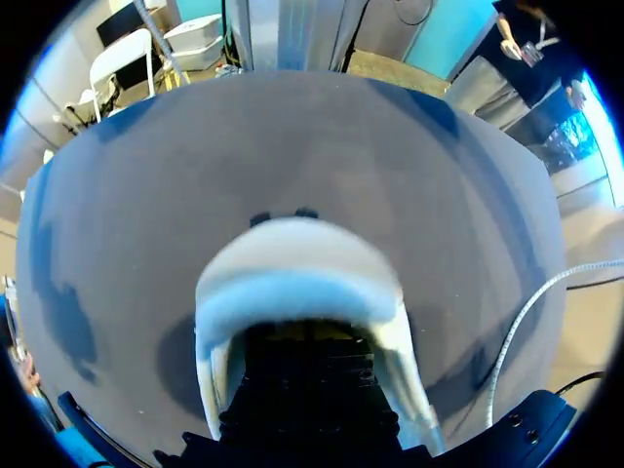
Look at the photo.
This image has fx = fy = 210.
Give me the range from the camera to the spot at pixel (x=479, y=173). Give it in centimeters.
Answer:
19.9 centimeters
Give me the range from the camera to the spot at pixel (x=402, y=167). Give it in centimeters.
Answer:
18.1 centimeters
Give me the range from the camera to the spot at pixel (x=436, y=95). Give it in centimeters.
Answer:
134.4 centimeters
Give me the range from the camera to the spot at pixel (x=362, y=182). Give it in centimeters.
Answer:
17.2 centimeters
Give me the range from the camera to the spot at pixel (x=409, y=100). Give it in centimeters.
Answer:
20.7 centimeters
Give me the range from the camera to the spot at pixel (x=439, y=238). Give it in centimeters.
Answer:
17.0 centimeters
